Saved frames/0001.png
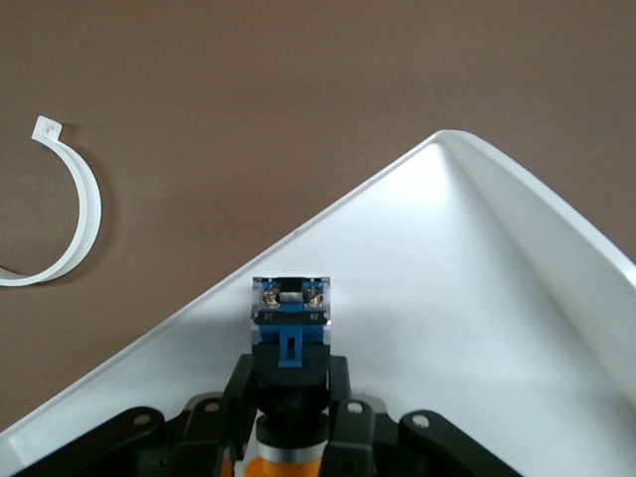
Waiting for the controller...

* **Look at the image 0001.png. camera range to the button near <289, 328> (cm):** 13.6
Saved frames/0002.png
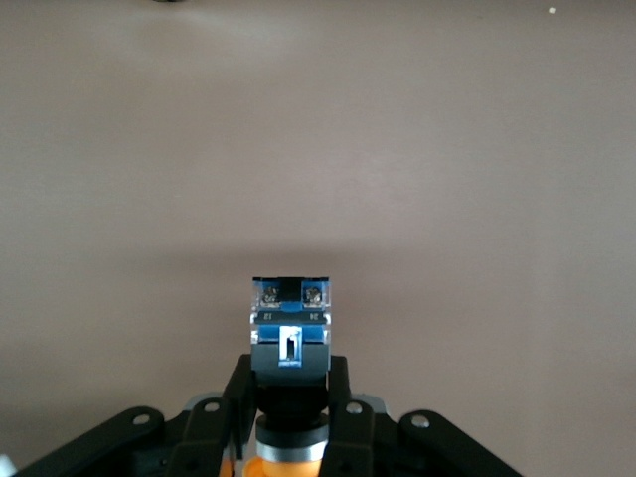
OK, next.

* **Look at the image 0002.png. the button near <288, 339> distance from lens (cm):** 13.8
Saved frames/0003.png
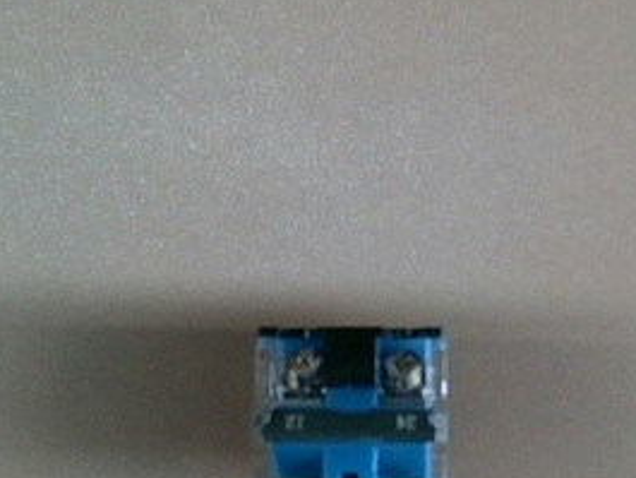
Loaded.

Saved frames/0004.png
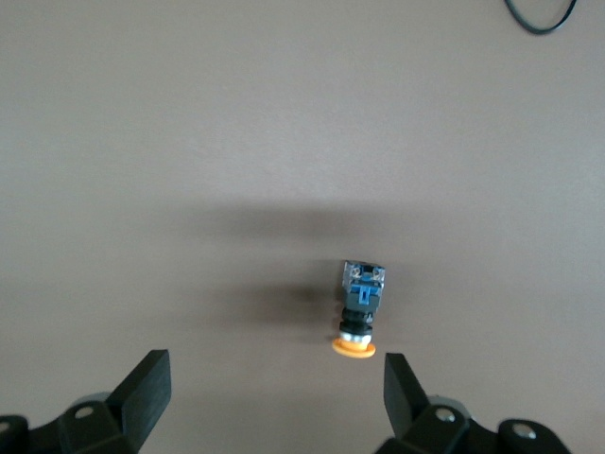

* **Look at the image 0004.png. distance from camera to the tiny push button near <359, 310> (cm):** 31.7
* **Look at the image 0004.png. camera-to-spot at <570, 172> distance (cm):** 33.6
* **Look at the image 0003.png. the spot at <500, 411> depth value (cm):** 18.4
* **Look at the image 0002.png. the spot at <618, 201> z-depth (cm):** 45.4
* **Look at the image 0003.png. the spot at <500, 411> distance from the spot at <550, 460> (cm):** 1.4
